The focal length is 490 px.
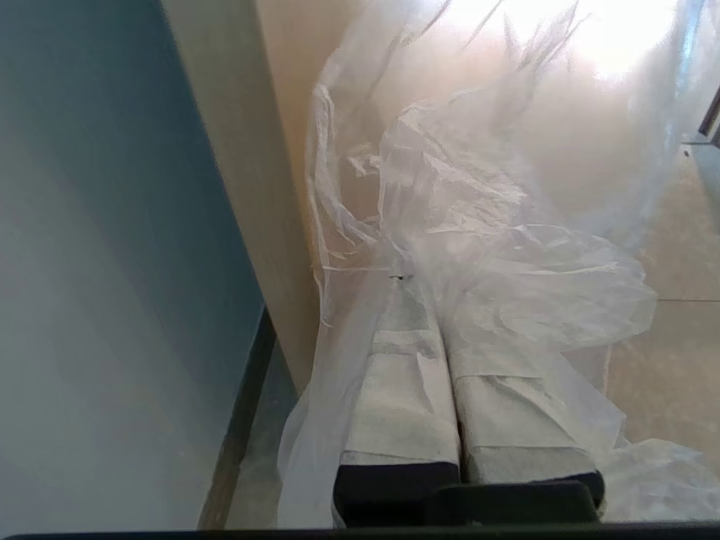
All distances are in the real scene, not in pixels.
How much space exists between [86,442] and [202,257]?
0.29 meters

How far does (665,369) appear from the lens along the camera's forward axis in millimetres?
867

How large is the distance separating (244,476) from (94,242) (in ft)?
1.64

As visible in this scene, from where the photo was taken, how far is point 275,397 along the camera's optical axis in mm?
899

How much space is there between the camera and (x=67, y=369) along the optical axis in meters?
0.43

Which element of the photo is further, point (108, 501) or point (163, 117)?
point (163, 117)

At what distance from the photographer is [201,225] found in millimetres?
683

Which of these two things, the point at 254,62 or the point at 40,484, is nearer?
the point at 254,62

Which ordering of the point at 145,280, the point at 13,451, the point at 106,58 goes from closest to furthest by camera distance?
the point at 13,451, the point at 106,58, the point at 145,280

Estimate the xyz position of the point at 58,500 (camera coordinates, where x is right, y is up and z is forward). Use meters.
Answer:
(-0.255, -0.196, 0.424)

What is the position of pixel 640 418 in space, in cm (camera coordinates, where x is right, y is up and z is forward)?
(48.6, -25.7, 80.8)

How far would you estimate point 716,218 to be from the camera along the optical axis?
1139 millimetres

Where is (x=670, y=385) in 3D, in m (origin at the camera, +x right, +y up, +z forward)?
(0.566, -0.209, 0.845)

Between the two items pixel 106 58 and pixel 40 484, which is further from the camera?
pixel 106 58

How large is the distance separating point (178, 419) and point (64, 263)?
0.925 ft

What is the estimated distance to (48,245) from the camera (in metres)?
0.41

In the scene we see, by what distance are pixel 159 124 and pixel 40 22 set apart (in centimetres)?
17.8

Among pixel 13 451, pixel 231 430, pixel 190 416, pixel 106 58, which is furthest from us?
pixel 231 430

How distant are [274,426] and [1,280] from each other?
572mm

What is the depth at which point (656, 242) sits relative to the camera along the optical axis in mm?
1099

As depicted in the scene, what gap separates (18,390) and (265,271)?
20.5cm

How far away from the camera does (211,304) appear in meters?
0.72

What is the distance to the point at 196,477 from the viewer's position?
0.69 meters
